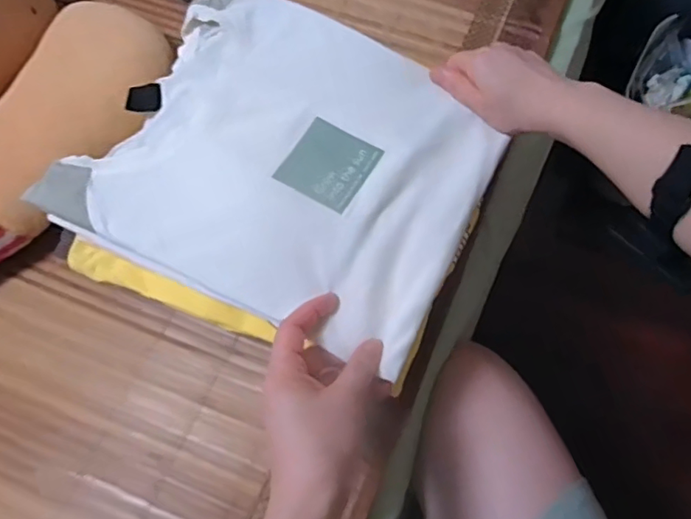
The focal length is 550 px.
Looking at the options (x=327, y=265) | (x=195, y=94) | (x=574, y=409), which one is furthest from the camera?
(x=574, y=409)

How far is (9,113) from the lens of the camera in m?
0.561

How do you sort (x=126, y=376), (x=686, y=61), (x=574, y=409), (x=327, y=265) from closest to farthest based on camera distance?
(x=327, y=265), (x=126, y=376), (x=686, y=61), (x=574, y=409)

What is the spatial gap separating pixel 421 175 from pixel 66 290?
0.369 meters

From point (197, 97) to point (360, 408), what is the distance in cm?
28.4

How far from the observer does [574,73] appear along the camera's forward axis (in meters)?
0.735

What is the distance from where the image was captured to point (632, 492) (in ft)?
3.236

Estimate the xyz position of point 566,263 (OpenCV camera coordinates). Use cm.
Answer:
(41.9, 0.7, 98.9)

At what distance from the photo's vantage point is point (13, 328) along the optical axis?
1.866 ft

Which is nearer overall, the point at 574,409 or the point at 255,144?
the point at 255,144

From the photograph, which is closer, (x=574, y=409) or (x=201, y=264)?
(x=201, y=264)

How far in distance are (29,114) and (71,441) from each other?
298mm

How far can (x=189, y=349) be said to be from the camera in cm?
53.7

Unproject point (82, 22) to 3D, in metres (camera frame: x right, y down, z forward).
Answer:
(-0.255, -0.237, 0.584)

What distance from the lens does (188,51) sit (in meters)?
0.518

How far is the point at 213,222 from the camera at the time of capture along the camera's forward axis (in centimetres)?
43.5

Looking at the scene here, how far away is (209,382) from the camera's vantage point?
0.524 meters

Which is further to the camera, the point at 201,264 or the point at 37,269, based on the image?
the point at 37,269

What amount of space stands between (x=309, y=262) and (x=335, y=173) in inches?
2.79

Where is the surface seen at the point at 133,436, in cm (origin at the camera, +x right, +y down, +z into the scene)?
(-17.7, 15.2, 51.9)

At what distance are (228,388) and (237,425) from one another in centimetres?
3.3

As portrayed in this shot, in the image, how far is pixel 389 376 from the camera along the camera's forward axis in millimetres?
392

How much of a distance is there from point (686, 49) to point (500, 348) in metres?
0.664
